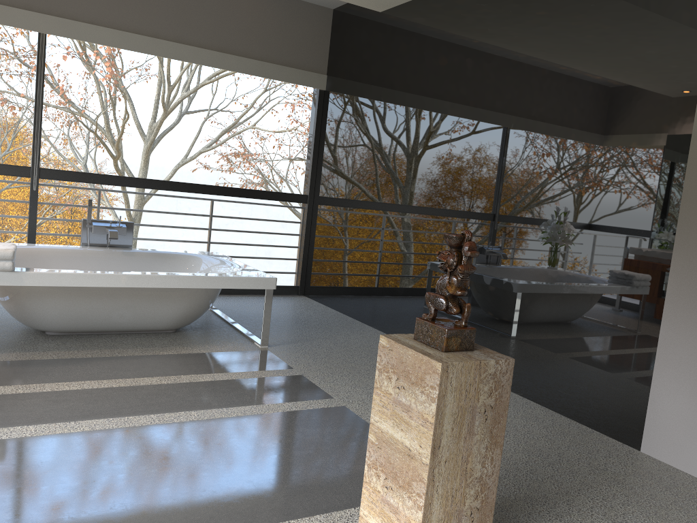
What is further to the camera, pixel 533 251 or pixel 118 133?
pixel 118 133

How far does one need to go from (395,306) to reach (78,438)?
293 centimetres

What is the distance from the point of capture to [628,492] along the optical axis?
2.61m

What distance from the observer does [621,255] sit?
10.6ft

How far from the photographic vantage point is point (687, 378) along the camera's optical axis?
289cm

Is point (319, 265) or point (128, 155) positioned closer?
point (319, 265)

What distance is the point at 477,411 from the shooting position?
71.3 inches

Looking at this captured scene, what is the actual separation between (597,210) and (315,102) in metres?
8.18

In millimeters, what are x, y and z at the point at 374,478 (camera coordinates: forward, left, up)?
(1988, -84, -734)

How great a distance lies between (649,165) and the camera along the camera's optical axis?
3106 millimetres

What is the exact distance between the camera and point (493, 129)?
13.5 ft

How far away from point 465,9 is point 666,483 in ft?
11.0

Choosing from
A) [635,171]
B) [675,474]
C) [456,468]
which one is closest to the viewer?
[456,468]

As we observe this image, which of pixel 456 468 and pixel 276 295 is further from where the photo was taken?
pixel 276 295

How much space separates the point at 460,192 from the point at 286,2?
2940 mm

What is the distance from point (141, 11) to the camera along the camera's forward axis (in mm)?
5309

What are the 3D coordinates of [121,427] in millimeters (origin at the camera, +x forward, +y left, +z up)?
(2708, 1018, -771)

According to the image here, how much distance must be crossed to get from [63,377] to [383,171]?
306 cm

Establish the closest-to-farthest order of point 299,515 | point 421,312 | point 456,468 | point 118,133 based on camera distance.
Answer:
point 456,468
point 299,515
point 421,312
point 118,133

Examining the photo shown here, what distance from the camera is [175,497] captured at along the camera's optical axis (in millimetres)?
2169

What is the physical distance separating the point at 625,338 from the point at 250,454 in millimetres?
2018

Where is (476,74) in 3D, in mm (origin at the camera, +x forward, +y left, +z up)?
(4276, -909, 1281)

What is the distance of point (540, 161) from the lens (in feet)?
12.3
